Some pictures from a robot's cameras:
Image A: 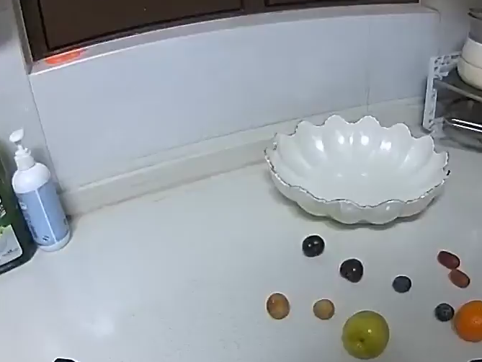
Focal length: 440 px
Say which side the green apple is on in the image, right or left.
right
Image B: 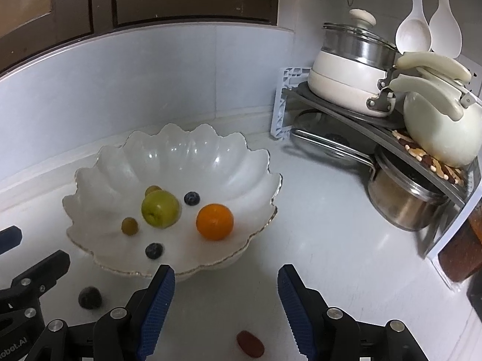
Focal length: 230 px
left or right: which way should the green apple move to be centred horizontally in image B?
right
